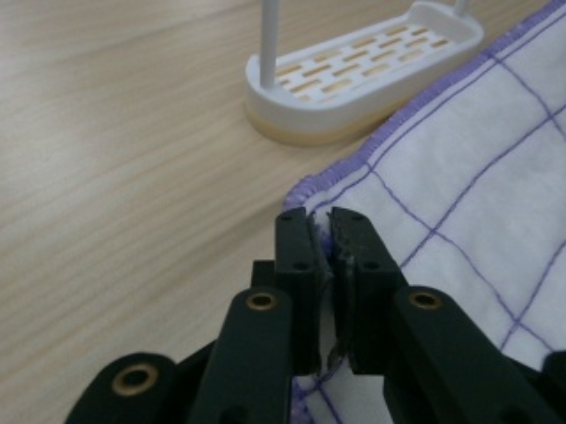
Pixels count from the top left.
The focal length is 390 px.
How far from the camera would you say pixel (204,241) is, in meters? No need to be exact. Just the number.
0.17
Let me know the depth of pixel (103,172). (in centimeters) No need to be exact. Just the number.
19
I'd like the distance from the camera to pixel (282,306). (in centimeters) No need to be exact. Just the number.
7
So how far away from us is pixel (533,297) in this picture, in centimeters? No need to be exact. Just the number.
14
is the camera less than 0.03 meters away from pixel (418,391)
No
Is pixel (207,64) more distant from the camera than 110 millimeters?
Yes
